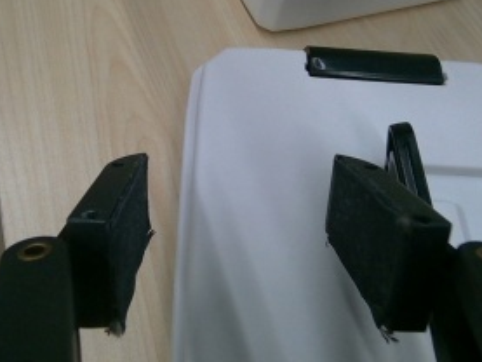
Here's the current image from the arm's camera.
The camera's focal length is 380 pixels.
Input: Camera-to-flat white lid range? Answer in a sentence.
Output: From the viewpoint of this photo, the flat white lid is 16.3 cm away.
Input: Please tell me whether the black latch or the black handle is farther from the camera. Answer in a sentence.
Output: Between the black latch and the black handle, the one lying at greater depth is the black latch.
